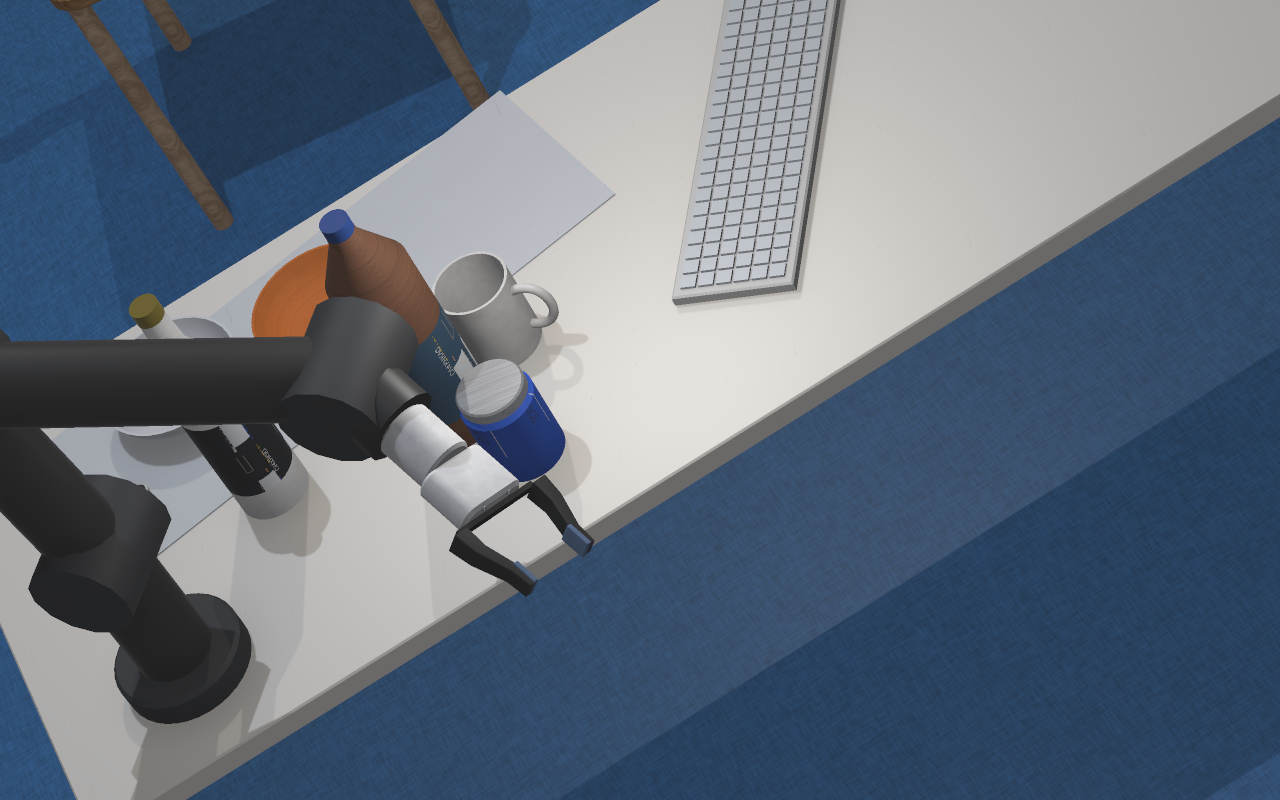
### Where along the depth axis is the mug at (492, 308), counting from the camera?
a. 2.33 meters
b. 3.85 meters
b.

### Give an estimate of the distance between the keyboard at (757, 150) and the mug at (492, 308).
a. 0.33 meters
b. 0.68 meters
a.

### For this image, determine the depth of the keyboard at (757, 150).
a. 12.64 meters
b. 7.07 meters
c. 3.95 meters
c.

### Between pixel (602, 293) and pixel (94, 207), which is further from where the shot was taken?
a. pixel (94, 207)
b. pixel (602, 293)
a.

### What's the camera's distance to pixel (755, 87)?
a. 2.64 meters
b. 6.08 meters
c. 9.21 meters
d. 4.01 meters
d.

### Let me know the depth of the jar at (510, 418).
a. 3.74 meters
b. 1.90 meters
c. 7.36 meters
a.

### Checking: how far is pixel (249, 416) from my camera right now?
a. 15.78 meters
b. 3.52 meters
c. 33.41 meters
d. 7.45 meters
b.

